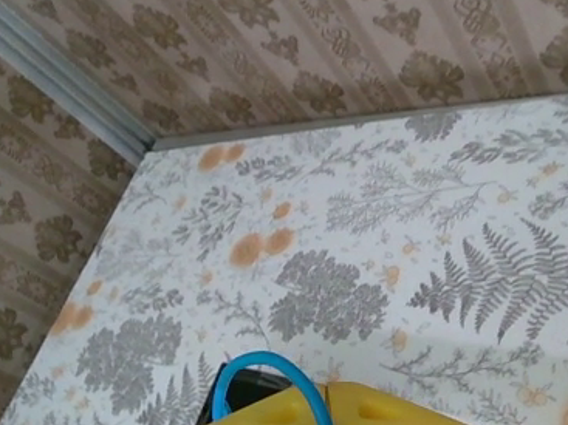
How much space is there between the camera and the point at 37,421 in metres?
0.675

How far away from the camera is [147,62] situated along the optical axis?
2.460ft

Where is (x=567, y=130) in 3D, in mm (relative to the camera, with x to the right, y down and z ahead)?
(232, -67, 478)

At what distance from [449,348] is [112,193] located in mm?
614

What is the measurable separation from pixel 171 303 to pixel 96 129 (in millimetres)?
350

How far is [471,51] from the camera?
0.527 meters

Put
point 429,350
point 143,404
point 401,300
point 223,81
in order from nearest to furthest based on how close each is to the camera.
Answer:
point 429,350
point 401,300
point 143,404
point 223,81

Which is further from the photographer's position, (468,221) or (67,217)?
(67,217)

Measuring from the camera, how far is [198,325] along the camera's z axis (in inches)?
24.01

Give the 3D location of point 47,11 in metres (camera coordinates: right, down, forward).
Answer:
(-0.287, -0.245, 0.736)

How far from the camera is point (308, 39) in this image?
0.600m

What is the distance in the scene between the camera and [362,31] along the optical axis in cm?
55.9

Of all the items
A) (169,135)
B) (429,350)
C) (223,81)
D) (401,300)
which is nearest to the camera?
(429,350)

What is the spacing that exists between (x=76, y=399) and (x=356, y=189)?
1.215ft

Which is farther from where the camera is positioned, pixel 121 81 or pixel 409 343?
pixel 121 81

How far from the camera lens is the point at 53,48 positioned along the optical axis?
31.51 inches

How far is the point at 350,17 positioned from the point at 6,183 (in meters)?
0.505

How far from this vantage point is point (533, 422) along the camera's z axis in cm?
37.8

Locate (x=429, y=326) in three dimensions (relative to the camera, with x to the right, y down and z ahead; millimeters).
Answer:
(111, 87, 458)

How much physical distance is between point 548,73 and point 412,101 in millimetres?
146

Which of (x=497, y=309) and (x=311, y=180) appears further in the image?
(x=311, y=180)

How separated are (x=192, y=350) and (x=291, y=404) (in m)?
0.528

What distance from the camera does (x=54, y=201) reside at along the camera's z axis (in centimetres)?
84.4
